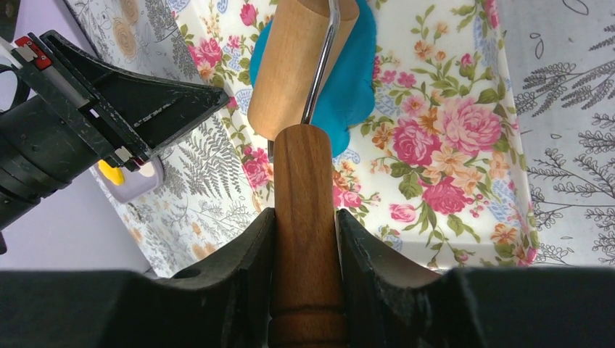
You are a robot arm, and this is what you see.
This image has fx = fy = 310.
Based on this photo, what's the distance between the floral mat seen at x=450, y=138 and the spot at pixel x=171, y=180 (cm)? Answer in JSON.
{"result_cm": 36.0}
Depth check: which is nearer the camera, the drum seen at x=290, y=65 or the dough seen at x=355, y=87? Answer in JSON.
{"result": "drum"}
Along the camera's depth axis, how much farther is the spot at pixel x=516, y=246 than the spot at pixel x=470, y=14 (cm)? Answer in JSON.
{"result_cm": 3.8}
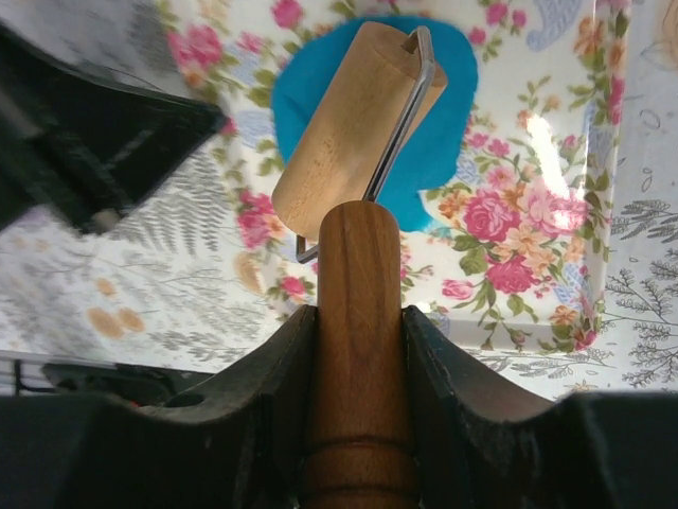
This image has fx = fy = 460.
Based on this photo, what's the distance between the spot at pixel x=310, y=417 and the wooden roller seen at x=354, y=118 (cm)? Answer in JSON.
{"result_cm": 11.8}
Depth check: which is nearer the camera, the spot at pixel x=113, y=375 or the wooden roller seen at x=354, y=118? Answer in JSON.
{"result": "wooden roller seen at x=354, y=118"}
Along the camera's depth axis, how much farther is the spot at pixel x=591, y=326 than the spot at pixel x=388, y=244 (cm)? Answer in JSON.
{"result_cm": 11.5}
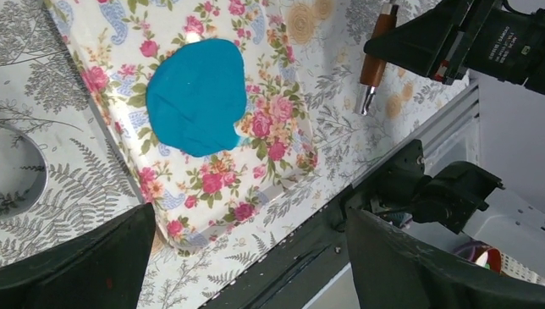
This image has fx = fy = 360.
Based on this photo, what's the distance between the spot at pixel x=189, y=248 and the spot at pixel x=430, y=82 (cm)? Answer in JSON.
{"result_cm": 48.1}
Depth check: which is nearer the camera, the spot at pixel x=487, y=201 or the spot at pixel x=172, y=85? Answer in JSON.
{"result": "spot at pixel x=172, y=85"}
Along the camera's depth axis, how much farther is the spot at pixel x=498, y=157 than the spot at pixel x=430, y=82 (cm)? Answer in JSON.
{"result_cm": 15.0}
